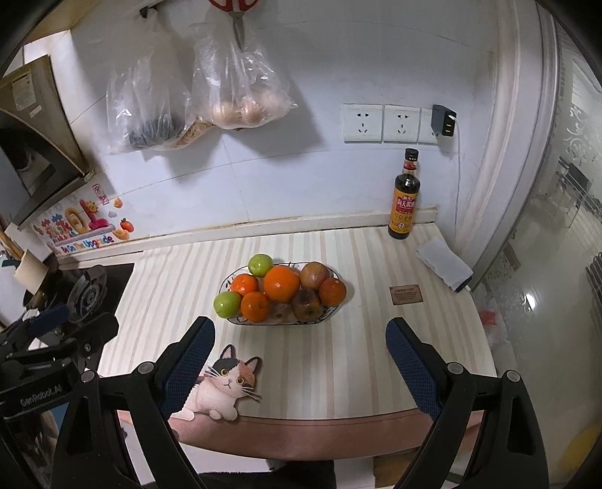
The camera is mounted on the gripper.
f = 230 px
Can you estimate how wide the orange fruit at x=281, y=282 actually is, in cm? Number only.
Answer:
7.0
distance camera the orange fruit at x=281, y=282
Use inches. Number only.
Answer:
18.0
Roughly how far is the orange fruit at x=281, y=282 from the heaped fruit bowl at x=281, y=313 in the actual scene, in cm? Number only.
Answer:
7.4
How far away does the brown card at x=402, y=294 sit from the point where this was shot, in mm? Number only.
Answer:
482
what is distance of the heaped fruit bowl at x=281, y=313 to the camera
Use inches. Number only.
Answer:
19.0
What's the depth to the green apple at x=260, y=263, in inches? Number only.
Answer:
19.5
